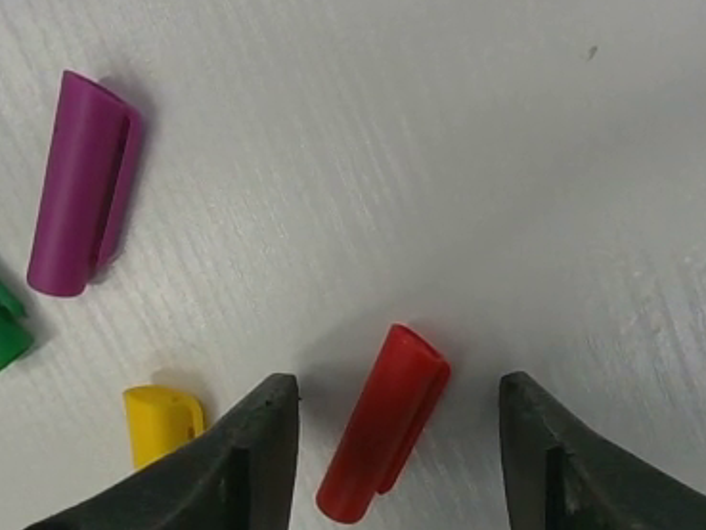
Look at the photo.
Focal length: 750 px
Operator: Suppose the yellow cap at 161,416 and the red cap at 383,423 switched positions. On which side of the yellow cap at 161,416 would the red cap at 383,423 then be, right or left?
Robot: left
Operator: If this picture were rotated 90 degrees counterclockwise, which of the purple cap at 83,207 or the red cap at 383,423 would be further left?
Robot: the purple cap
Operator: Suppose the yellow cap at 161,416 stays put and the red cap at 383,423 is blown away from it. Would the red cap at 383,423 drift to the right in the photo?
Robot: yes
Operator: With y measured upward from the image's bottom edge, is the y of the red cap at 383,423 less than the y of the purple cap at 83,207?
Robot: yes
